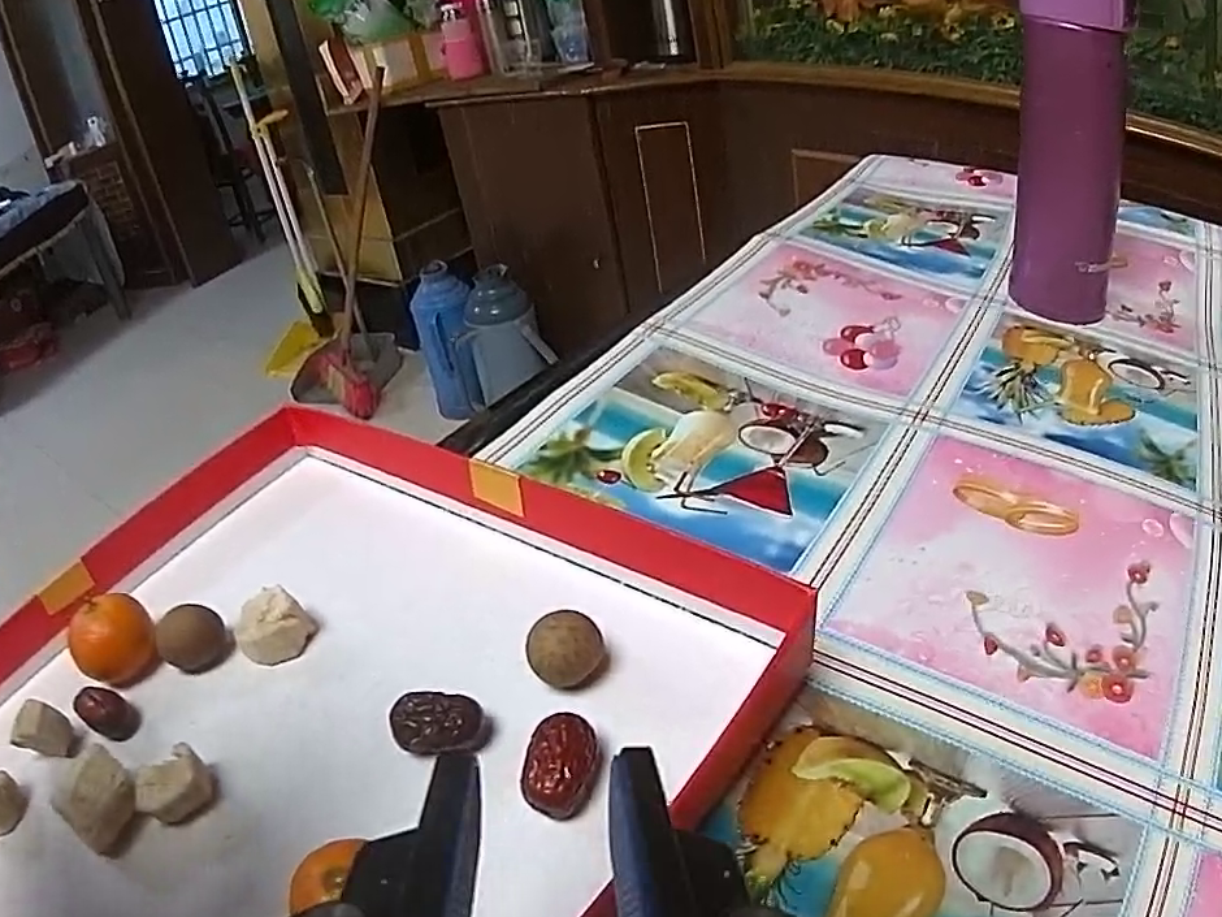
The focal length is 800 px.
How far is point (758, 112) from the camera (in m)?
1.215
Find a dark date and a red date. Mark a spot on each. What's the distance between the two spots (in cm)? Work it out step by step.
Dark date: at (434, 723), depth ≈ 21.3 cm
Red date: at (558, 762), depth ≈ 19.8 cm
Offset in the image plane ≈ 3.4 cm
Depth offset = 21.3 - 19.8 = 1.5 cm
Distance = √(offset in the image plane² + depth offset²) = √(3.4² + 1.5²) = 3.7 cm
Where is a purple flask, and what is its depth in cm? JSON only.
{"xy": [1069, 129], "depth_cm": 29.4}
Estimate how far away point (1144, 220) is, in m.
0.401
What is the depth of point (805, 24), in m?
1.096
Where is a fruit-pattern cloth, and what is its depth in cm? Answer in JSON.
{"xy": [1134, 630], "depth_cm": 21.7}
